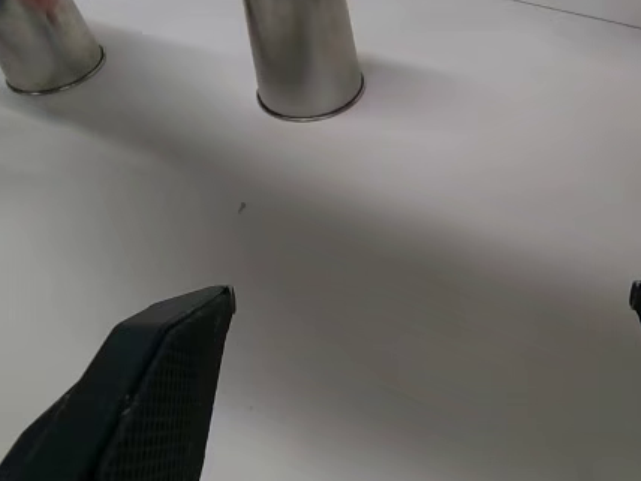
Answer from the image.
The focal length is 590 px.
So how far away from us is the spot at pixel (373, 96) in this picture?
(A) 0.317 m
(B) 1.222 m
(C) 0.622 m
-> (A)
Work out how far the upside-down steel cup located at (21, 15) is from the camera's viewpoint.
(A) 0.328 m
(B) 0.186 m
(C) 0.060 m
(D) 0.105 m
-> (A)
I need to know which of the spot at pixel (352, 90) and the spot at pixel (114, 348) is farther from the camera.
(A) the spot at pixel (114, 348)
(B) the spot at pixel (352, 90)
-> (B)
depth from camera for the spot at pixel (42, 95)
(A) 0.364 m
(B) 0.242 m
-> (A)
Is the spot at pixel (201, 313) or the spot at pixel (12, 74) the nearer one?
(A) the spot at pixel (12, 74)
(B) the spot at pixel (201, 313)
-> (B)
I need to know: is the spot at pixel (280, 129) over 0.1 m from the camera?
(A) No
(B) Yes
-> (B)
In three-dimensional space, how far apart are the upside-down steel cup located at (21, 15) and the spot at pixel (352, 90)?
(A) 0.088 m
(B) 0.180 m
-> (B)
